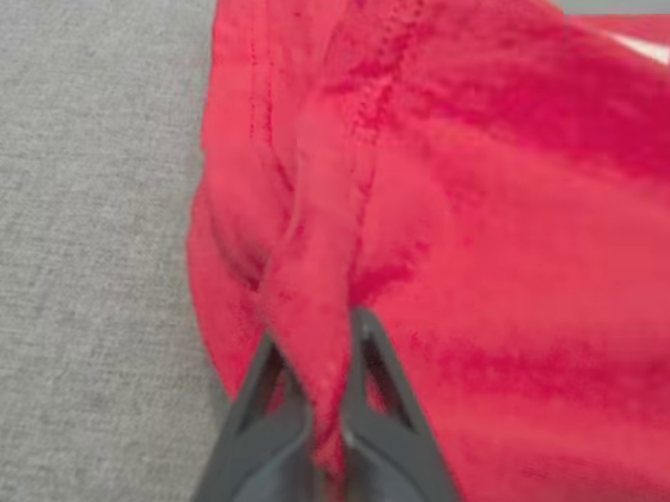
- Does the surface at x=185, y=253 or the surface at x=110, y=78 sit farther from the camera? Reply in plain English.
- Probably the surface at x=110, y=78.
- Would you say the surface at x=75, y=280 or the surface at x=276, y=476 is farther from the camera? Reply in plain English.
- The surface at x=75, y=280, I'd say.
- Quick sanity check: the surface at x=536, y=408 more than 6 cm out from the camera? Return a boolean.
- True
